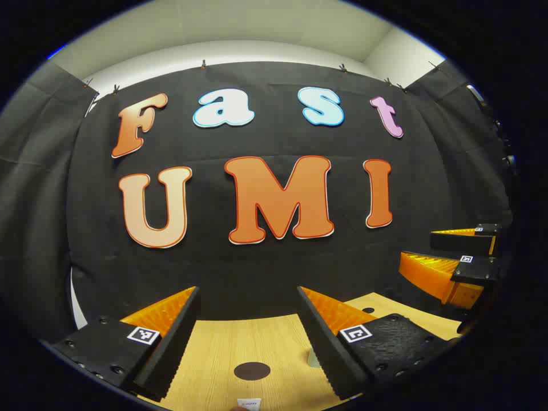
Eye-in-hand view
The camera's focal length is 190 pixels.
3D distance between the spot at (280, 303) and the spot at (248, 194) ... 19.5 inches
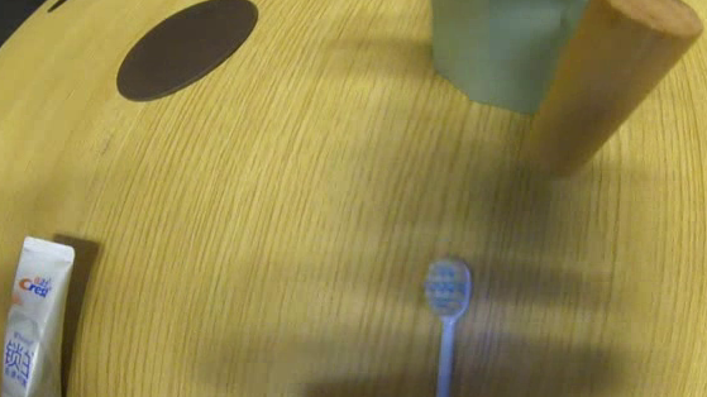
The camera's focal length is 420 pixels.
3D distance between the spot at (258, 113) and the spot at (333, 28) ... 2.4 inches
